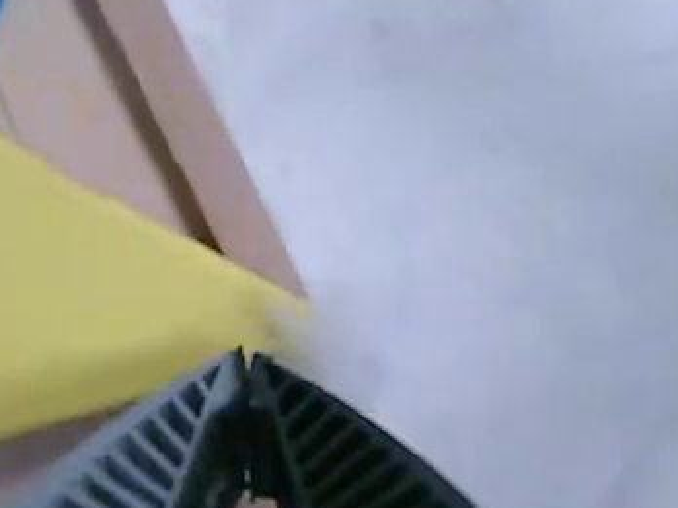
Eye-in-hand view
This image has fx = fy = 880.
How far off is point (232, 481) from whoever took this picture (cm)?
~11.8 centimeters
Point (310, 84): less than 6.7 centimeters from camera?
No
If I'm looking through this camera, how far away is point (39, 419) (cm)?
~13.8 centimeters
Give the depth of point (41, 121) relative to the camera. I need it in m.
~0.142 meters
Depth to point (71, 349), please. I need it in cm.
~13.8 centimeters
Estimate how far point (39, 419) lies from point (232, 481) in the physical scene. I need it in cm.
~3.9 centimeters
